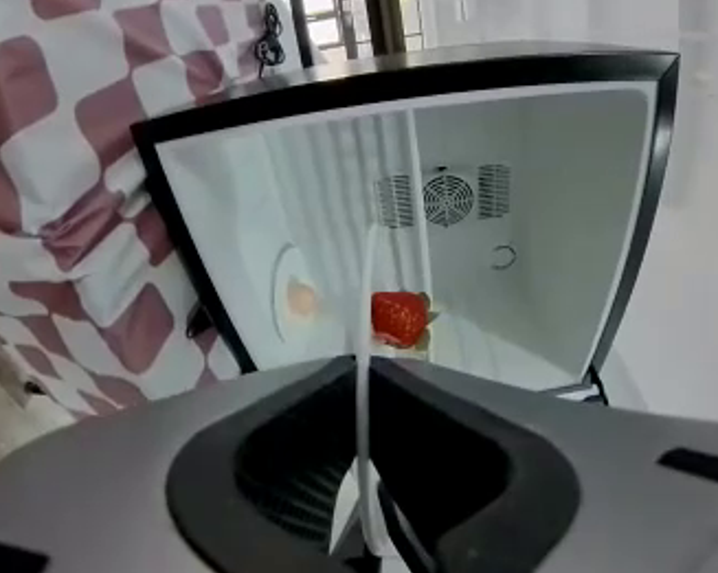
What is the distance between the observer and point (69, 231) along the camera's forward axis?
207 millimetres

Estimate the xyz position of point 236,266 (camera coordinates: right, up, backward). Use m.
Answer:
(-0.139, 0.019, -0.365)

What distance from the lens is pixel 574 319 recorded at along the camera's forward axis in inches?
14.71

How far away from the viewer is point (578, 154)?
0.285 metres

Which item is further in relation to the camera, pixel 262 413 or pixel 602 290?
pixel 602 290

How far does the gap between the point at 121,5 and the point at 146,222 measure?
221mm

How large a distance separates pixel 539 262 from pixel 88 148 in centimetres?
54.4

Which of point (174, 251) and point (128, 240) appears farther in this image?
point (174, 251)

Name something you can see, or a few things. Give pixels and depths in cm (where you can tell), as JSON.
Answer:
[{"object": "plate", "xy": [365, 398], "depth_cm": 11.3}, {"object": "strawberry", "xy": [402, 319]}]

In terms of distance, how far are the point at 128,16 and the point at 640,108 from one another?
475 millimetres

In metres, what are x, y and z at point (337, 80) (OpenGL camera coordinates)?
(-0.016, 0.139, -0.195)

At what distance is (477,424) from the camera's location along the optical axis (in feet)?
0.246

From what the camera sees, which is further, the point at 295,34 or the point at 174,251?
the point at 295,34

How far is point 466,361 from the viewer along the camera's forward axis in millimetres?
459

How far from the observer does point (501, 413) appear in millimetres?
77

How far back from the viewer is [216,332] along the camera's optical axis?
40.8 centimetres

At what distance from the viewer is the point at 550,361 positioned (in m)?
0.422

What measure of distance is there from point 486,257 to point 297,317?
1.028 feet
